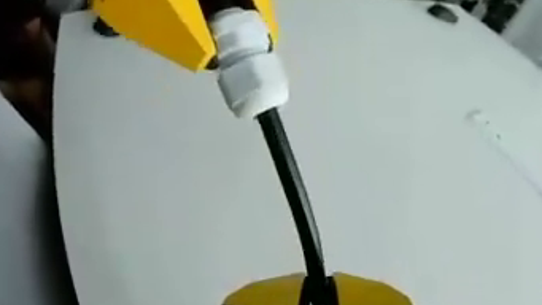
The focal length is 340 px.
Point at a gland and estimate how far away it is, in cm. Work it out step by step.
Location: (251, 70)
Edge pixels: (216, 73), (273, 49)
Apparent span = √((273 - 216)² + (73 - 49)²) = 62 px
Physical span ≈ 1.8 cm
Distance from the camera = focal length · physical span / apparent span = 340 · 1.8 / 62 = 9.9 cm
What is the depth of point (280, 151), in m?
0.096
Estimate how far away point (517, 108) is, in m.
0.611
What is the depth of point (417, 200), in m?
0.359
